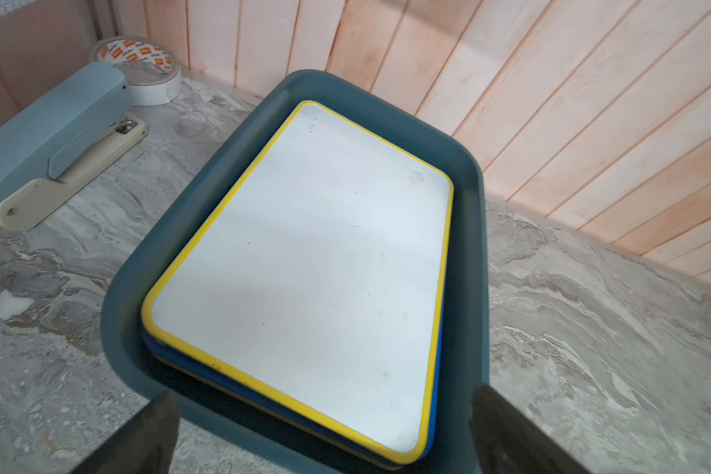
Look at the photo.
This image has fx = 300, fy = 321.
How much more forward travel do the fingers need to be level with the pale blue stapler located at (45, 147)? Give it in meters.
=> 0.170 m
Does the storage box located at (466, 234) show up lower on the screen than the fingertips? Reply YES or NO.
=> NO
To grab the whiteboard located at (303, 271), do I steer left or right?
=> left
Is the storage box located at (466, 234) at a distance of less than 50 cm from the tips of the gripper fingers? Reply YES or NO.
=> YES
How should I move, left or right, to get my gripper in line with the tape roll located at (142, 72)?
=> left
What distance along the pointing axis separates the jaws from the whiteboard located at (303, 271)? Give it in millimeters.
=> 140 mm
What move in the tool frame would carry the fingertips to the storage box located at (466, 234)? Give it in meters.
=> right: 0.143 m, down: 0.052 m, forward: 0.205 m
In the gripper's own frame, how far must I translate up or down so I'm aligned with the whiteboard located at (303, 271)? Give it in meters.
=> down: 0.050 m
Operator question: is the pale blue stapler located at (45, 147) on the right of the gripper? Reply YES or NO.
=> NO
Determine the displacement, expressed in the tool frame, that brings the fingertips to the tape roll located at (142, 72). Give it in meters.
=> left: 0.214 m, up: 0.085 m, forward: 0.329 m
